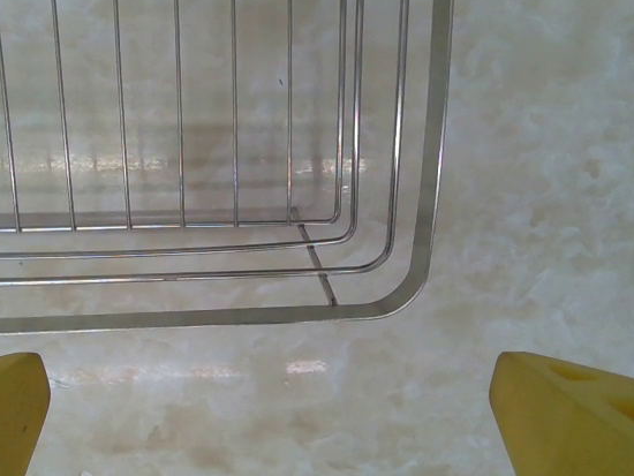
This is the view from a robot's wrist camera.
From the end effector fingertips to the dish rack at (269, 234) it is 19.3 centimetres.
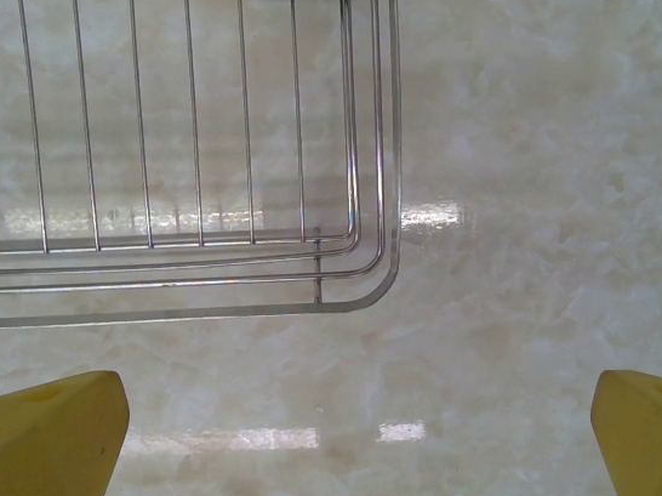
From the end effector fingertips to the dish rack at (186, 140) it is 24.4 centimetres.
